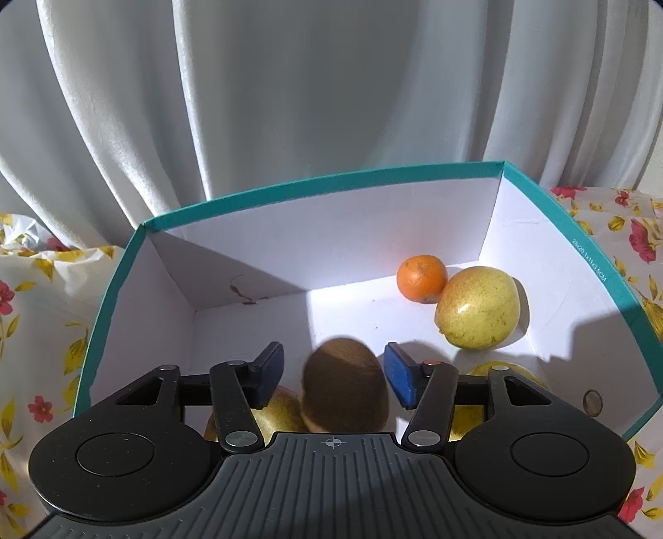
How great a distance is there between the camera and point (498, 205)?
8.92 inches

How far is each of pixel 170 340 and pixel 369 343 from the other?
0.155 m

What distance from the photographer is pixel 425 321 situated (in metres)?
0.241

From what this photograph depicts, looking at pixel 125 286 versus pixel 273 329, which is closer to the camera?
pixel 125 286

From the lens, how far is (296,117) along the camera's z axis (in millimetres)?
276

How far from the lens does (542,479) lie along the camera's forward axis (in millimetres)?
42

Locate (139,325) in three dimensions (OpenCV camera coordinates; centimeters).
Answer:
(-12.6, 3.3, 17.3)

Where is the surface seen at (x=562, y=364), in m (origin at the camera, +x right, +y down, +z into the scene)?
(0.167, 0.065, 0.172)

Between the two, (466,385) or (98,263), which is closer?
(466,385)

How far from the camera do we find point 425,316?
24.4cm

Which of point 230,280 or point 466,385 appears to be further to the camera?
point 230,280

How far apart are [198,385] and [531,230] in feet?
0.748

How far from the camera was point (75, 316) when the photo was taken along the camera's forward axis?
9.32 inches

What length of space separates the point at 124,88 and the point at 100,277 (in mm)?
188

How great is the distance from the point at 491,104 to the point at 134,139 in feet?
1.275

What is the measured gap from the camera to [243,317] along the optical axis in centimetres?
26.1

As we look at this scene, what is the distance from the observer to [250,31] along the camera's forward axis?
194 millimetres
